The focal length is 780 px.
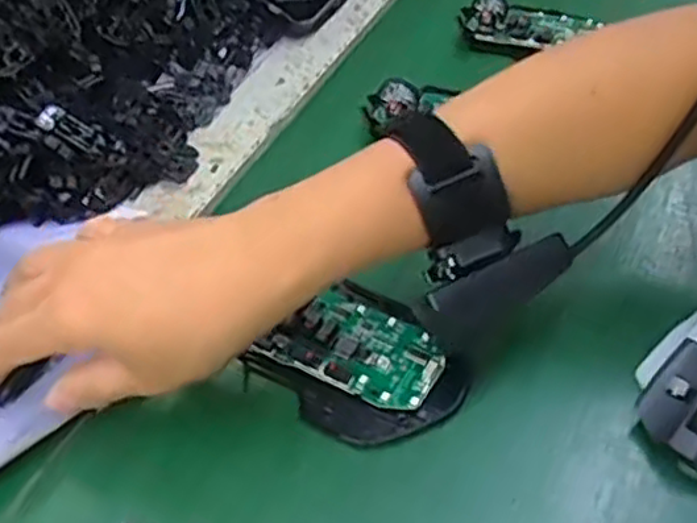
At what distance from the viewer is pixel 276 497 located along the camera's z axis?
13.11 inches

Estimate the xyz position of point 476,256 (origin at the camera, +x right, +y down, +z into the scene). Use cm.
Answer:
(5.5, -0.2, 33.0)

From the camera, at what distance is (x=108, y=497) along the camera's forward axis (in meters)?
0.339

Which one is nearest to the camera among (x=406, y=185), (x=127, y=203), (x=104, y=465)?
(x=406, y=185)

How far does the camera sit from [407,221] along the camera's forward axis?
0.306 meters

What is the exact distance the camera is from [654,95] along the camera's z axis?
11.90 inches

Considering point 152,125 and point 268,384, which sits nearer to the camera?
point 268,384

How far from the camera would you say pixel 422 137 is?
12.49 inches

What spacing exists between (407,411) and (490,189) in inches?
4.20

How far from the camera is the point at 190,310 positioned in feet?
1.017

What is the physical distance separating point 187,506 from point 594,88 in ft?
0.783

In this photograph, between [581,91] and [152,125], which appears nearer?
[581,91]

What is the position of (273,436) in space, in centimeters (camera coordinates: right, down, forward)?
(-3.2, 7.6, 35.3)

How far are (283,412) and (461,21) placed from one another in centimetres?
33.6

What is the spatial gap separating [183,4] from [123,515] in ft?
1.258

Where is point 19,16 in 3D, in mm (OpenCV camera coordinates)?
(-211, -159, 512)

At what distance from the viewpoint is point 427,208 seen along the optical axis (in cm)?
30.7

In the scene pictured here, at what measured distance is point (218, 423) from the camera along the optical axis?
36.1cm

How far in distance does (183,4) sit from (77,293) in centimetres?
33.6

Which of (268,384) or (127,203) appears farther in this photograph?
(127,203)

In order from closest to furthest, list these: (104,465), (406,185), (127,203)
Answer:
1. (406,185)
2. (104,465)
3. (127,203)

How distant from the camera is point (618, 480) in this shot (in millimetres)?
321

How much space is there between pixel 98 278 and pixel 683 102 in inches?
9.59
